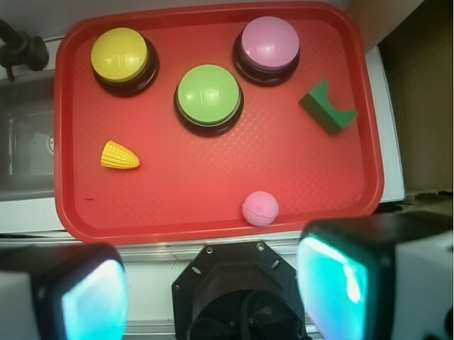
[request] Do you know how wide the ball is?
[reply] Close to 1.8 in.
